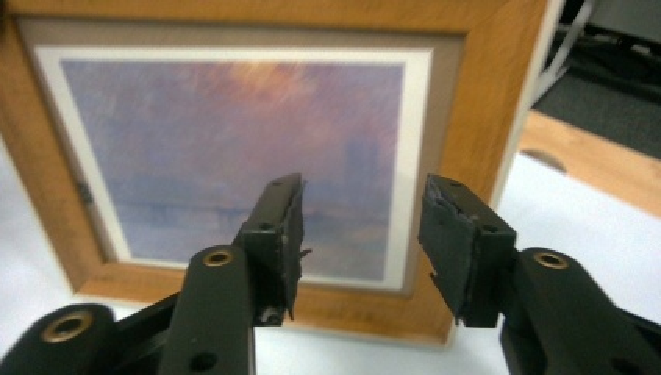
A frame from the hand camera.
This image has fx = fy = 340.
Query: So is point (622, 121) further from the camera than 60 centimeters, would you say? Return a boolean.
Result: true
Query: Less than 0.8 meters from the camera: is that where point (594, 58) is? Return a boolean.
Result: false
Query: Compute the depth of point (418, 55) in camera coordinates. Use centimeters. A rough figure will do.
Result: Roughly 13 centimeters.
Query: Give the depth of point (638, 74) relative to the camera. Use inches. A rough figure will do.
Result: Somewhere near 58 inches.
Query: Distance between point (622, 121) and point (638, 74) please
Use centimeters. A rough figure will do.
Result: Straight line: 33 centimeters.
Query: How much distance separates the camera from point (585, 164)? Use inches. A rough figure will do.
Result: 13 inches or so.
